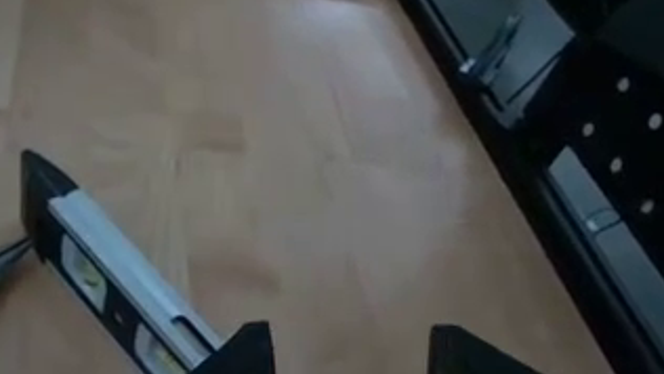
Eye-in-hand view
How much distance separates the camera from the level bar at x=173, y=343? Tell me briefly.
The camera is separated from the level bar at x=173, y=343 by 0.237m.
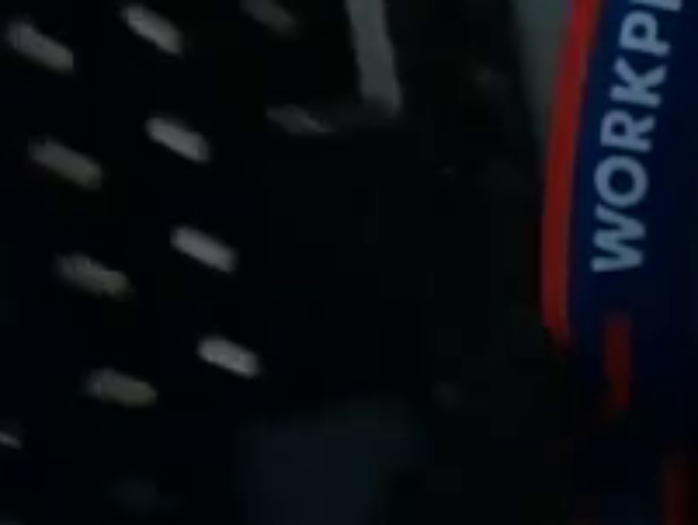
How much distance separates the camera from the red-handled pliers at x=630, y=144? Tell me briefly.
The camera is separated from the red-handled pliers at x=630, y=144 by 0.088m.
